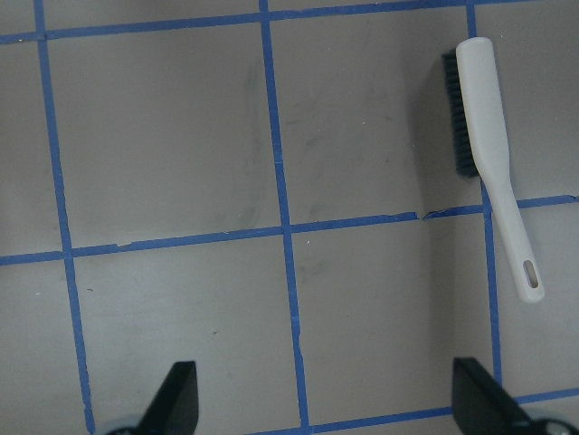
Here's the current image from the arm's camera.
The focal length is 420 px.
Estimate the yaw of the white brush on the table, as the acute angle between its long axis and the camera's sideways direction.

78°

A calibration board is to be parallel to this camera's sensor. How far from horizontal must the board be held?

5°

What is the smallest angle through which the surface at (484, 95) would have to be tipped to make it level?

3°

